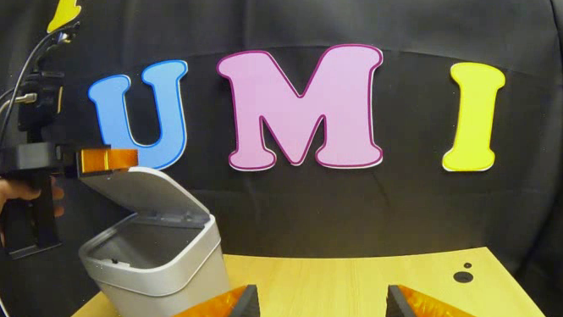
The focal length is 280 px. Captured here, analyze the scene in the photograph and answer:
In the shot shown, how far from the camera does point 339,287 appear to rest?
0.553 metres

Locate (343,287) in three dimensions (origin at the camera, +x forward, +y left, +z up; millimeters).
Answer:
(552, -139, -342)

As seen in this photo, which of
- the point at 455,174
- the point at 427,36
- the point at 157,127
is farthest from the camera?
the point at 157,127

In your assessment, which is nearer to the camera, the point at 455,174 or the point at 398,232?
the point at 455,174

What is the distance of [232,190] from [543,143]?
874 millimetres

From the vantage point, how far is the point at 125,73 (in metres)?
0.587

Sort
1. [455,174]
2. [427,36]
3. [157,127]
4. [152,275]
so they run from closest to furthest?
[152,275]
[427,36]
[455,174]
[157,127]

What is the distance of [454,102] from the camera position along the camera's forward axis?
0.509 m

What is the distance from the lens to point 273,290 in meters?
0.564

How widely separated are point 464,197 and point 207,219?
59.7 cm

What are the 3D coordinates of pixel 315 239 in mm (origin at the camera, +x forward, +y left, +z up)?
(663, -85, -236)

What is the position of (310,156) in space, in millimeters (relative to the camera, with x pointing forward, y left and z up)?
(581, -62, 5)

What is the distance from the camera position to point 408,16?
48.8cm

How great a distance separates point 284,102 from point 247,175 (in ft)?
0.671

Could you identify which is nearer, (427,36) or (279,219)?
(427,36)

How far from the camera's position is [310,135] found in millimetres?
565

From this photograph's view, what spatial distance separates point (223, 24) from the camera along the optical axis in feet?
1.778

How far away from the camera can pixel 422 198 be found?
1.895 ft

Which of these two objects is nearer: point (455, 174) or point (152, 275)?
point (152, 275)

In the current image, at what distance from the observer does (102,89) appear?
594mm

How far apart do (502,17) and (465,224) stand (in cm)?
67.6

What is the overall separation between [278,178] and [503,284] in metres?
0.652

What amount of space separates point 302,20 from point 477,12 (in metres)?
0.457
